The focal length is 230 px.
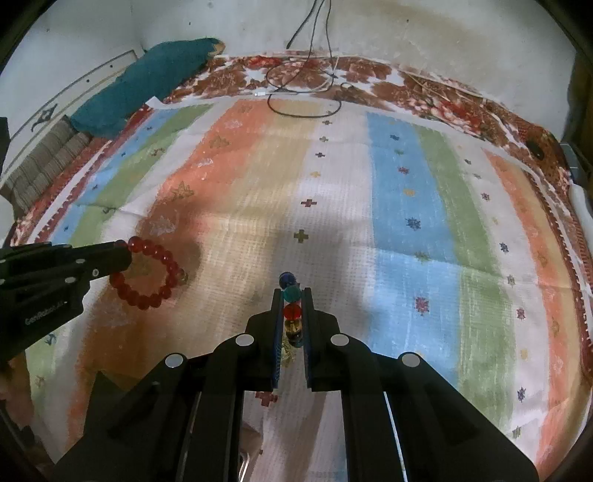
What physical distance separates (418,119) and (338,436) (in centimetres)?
64.2

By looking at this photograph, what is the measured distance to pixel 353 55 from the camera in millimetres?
593

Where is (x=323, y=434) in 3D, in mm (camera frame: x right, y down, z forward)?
(24, 164, 144)

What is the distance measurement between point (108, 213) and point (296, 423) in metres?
0.400

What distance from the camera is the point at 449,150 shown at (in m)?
0.393

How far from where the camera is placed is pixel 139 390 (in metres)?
0.048

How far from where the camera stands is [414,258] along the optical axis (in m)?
0.236

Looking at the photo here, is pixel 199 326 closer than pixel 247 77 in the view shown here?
Yes

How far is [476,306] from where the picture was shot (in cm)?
20.4

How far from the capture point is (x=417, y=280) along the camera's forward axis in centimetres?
22.3

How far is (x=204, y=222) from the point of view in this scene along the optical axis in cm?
27.6

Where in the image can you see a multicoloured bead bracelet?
(292, 312)

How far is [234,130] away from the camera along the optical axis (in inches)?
15.77

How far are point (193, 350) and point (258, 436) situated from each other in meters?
0.104

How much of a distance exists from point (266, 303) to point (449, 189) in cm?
34.2

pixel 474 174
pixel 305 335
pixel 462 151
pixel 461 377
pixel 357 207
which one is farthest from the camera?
pixel 462 151

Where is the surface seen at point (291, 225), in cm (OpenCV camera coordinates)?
(-0.5, -2.0, 26.7)

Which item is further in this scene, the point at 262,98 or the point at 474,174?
the point at 262,98
